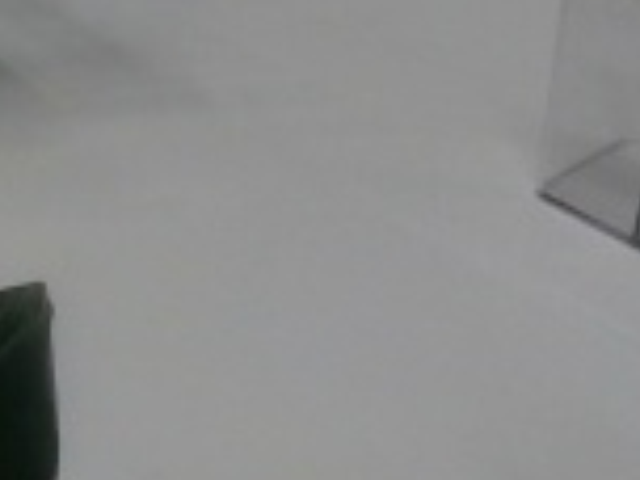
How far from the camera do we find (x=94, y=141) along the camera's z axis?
355 millimetres

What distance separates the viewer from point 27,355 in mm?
84

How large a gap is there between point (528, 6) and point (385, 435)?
0.296 meters

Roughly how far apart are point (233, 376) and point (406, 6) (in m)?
0.270

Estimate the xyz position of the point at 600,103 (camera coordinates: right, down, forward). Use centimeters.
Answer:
(8.6, -4.2, 28.2)

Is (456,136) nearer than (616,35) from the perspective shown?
No

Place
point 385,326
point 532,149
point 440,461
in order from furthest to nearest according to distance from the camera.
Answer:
point 532,149 → point 385,326 → point 440,461

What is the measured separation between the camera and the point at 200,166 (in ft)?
1.109

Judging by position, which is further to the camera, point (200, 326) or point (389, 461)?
point (200, 326)

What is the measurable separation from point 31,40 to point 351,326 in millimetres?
252

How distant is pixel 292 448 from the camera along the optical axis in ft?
0.741

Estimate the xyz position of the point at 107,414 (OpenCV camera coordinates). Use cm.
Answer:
(-5.5, 4.6, 23.7)

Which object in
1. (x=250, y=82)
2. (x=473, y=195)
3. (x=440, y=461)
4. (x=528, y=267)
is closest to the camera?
(x=440, y=461)

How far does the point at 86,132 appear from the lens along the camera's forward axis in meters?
0.361

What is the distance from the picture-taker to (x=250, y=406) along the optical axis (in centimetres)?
23.8

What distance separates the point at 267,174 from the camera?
0.332 m

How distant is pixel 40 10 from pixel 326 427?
1.032 feet

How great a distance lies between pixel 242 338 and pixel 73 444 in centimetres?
5.6

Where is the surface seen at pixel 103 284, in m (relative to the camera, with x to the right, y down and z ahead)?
(-0.066, 0.014, 0.282)

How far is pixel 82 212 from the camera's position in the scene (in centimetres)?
31.5

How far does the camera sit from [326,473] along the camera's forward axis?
0.219m

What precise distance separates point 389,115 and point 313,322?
0.423 ft

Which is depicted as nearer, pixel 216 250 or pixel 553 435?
pixel 553 435
